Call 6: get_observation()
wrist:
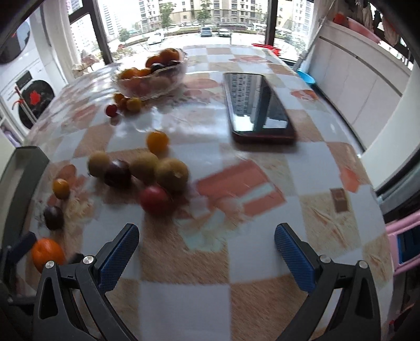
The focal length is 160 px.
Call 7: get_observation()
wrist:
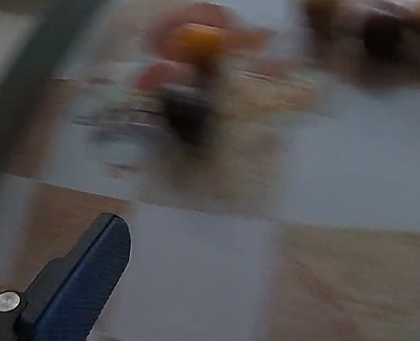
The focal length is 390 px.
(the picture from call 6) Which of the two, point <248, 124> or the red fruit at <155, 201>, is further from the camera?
point <248, 124>

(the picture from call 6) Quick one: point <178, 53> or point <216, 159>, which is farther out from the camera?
point <178, 53>

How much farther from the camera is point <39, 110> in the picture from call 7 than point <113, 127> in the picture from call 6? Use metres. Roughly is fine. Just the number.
0.04

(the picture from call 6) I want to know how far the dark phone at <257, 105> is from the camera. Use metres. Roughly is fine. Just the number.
0.18

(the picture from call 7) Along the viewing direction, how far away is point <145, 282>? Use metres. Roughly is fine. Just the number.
0.16

